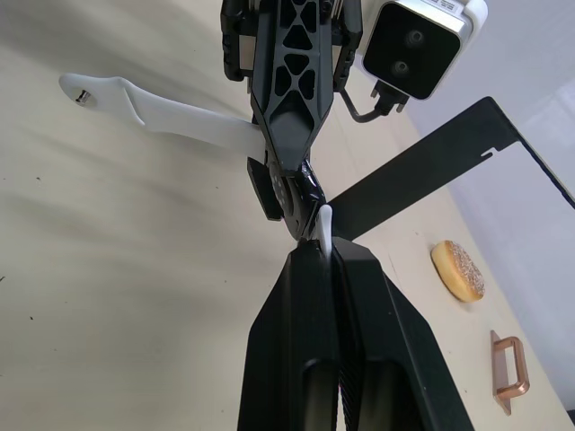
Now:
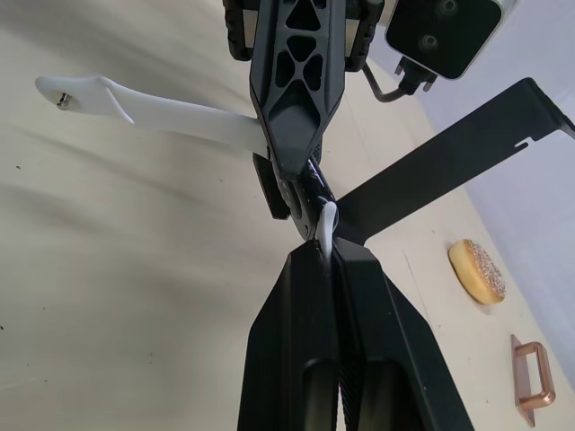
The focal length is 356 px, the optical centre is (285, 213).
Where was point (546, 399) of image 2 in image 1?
[521, 388]
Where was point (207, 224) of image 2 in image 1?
[208, 227]
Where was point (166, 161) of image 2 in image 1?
[169, 170]
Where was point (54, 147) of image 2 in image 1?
[71, 159]
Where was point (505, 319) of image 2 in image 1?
[485, 315]
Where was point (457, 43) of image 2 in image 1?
[426, 69]
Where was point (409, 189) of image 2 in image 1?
[390, 194]
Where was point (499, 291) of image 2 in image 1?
[478, 289]
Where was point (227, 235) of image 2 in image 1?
[226, 237]
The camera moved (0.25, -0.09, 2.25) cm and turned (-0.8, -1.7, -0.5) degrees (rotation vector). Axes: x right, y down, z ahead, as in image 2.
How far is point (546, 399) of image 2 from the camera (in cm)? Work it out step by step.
In image 1: (521, 388)
Lens distortion: too large to triangulate
Estimated depth ≈ 37.1 cm
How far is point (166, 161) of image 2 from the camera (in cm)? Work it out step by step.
In image 1: (169, 170)
Lens distortion: small
Without the rotation = (169, 170) rotated by (0.8, 1.7, 0.5) degrees = (181, 164)
Shift in x = 181 - 166 = 15 px
Pixels from centre = 181 - 285 = -104 px
Depth = (focal length × move right - pixels from centre × move ahead) / shift = (356 × 0.25 - (-104) × 2.25) / 15 = (89 - (-234)) / 15 = 323 / 15 = 21.5 cm
